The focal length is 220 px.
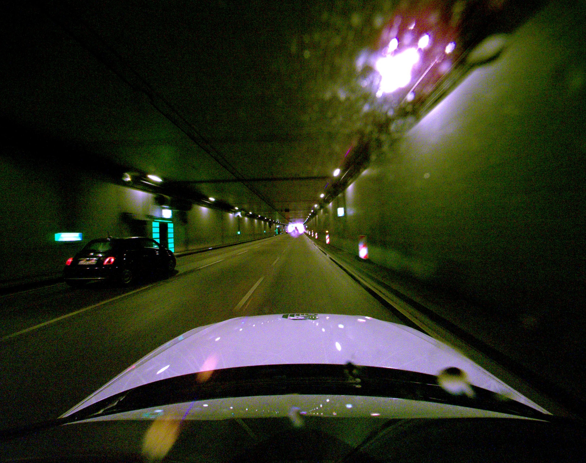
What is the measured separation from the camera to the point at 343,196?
15472 mm

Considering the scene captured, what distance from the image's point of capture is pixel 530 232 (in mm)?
3011

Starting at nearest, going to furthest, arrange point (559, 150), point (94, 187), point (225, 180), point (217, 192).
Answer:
point (559, 150) → point (94, 187) → point (225, 180) → point (217, 192)

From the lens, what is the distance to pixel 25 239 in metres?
7.46

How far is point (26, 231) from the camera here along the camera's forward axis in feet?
24.6

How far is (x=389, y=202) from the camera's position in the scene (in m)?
7.71

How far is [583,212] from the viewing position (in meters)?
2.44

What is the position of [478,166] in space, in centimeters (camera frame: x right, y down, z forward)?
(318, -109, 384)

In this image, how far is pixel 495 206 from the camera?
3.55 metres

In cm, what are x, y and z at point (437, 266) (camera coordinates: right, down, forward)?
(325, 82, 510)

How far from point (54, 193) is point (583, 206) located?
1387 centimetres

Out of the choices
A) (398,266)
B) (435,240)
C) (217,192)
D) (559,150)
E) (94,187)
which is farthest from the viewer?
(217,192)

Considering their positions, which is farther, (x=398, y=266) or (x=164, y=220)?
(x=164, y=220)

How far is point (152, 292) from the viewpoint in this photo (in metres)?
5.88

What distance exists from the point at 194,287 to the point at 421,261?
624 cm

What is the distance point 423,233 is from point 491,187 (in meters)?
2.15

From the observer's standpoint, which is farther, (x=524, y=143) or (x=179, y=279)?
(x=179, y=279)

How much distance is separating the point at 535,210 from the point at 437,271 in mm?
2458

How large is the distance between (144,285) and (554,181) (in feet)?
29.6

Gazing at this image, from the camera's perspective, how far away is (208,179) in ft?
48.1

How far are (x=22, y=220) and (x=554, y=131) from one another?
43.7 ft

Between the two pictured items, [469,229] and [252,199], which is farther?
[252,199]

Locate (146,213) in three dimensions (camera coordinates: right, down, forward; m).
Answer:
(-9.18, -1.01, 13.32)
